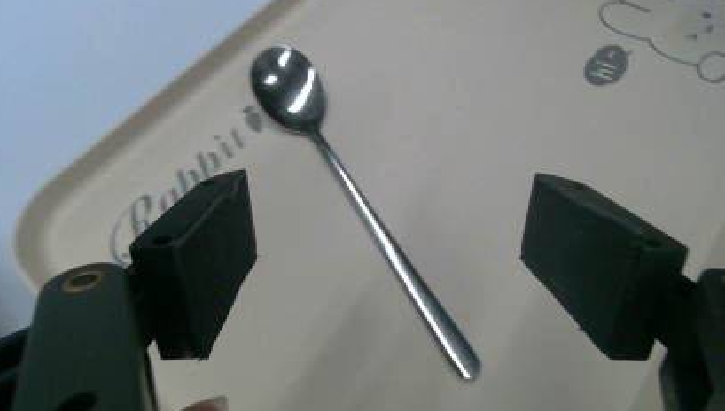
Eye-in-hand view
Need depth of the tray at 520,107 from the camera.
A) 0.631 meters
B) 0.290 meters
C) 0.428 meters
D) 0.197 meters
D
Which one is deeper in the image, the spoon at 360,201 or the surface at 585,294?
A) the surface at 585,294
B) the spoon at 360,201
B
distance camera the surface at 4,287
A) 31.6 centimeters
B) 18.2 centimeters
B
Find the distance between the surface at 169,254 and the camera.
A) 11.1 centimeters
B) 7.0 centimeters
B
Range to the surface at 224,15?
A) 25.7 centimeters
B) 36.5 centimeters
A
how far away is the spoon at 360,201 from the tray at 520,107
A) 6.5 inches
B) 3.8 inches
B
